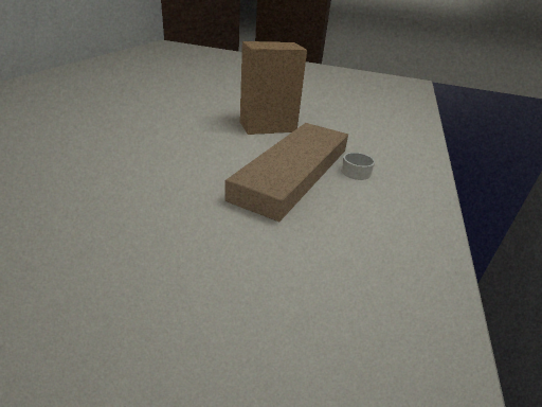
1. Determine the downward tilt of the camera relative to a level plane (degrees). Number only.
34
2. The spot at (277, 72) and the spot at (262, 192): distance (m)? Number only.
0.21
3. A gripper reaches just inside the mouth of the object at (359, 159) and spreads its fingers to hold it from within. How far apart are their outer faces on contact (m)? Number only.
0.03
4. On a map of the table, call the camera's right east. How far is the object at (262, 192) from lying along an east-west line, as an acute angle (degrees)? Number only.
61
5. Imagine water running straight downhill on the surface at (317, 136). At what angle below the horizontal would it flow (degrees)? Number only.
0
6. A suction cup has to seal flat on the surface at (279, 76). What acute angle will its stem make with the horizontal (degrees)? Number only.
0
